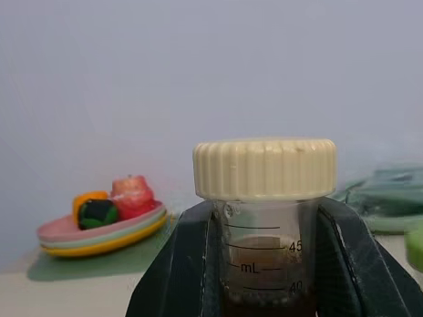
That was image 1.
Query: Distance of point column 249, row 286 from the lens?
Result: around 8.3 centimeters
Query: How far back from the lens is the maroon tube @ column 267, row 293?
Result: around 8.2 centimeters
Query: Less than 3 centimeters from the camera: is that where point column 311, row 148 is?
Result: nope
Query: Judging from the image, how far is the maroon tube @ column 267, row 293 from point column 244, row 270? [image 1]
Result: around 0.8 centimeters
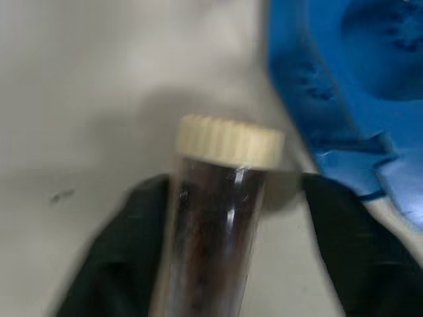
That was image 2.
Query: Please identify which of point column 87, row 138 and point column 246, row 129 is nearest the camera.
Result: point column 246, row 129
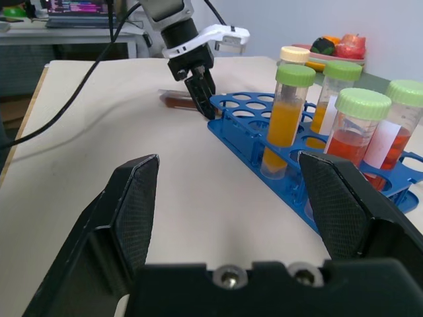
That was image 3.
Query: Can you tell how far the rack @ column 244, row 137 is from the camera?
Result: around 29.4 centimeters
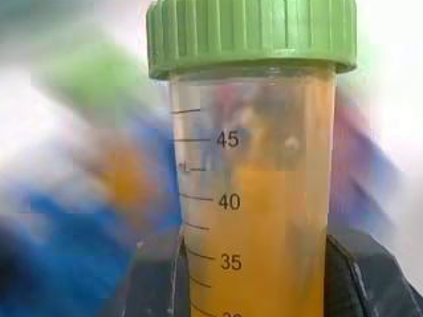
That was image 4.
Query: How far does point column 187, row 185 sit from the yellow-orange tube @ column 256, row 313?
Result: around 2.3 centimeters
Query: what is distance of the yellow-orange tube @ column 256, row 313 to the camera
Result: around 8.0 centimeters
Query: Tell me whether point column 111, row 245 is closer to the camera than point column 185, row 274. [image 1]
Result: nope
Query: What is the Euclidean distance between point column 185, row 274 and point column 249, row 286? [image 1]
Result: around 2.4 centimeters
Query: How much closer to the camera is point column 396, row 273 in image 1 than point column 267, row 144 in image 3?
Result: 19.8 centimeters
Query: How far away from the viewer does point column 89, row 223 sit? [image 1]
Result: around 51.4 centimeters
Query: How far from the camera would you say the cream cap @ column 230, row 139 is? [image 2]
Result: around 8.0 centimeters
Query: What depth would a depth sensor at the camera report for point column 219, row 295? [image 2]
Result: around 8.9 centimeters
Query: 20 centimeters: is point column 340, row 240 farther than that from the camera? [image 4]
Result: nope
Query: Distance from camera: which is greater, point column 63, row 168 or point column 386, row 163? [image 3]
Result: point column 63, row 168
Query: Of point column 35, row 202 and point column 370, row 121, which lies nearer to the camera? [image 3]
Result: point column 370, row 121
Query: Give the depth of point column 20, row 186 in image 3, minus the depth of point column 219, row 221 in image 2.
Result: 16.0 centimeters
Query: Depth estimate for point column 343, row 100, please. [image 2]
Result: around 7.7 centimeters
